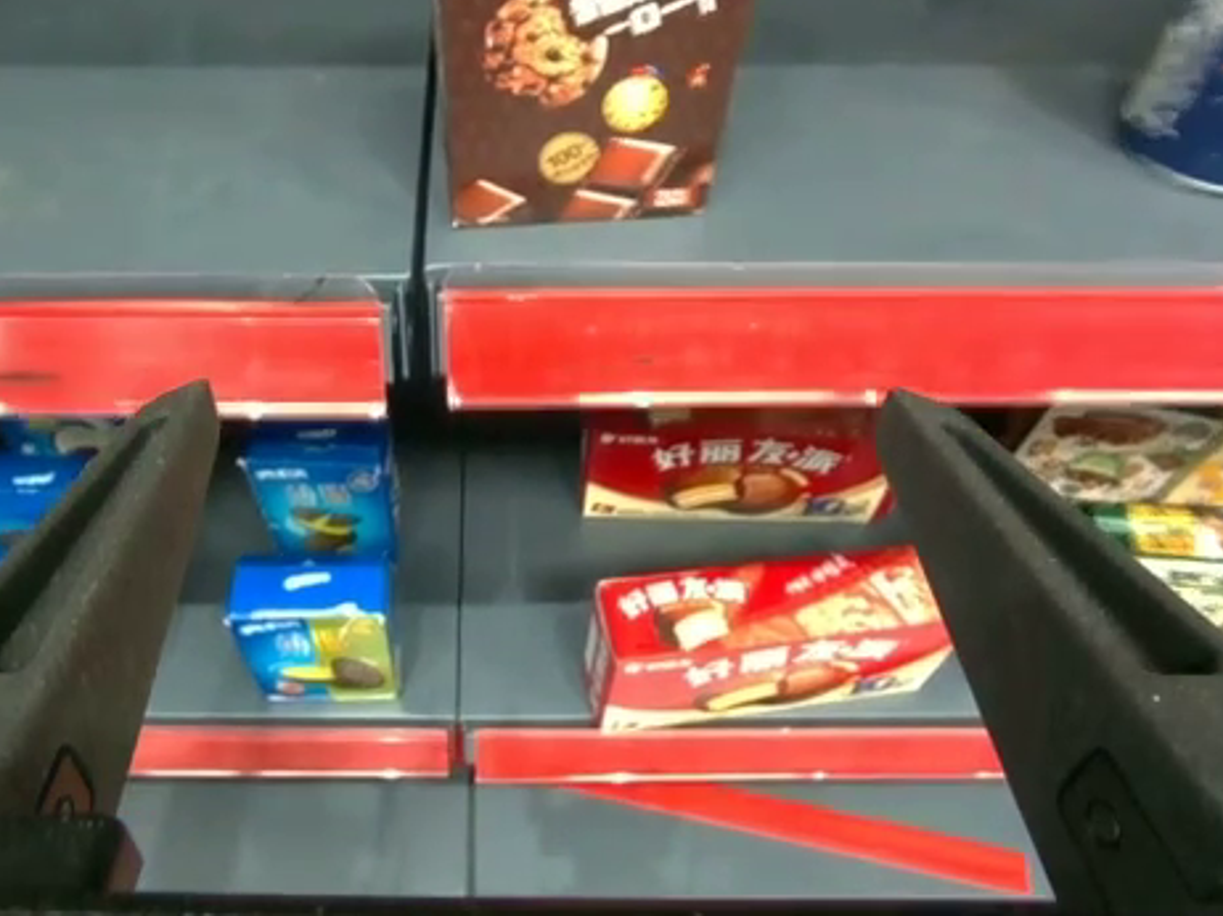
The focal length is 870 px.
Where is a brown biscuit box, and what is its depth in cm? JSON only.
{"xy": [586, 46], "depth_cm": 26.5}
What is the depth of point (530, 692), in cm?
64.2
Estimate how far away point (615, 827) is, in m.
0.79
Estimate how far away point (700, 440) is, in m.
0.66
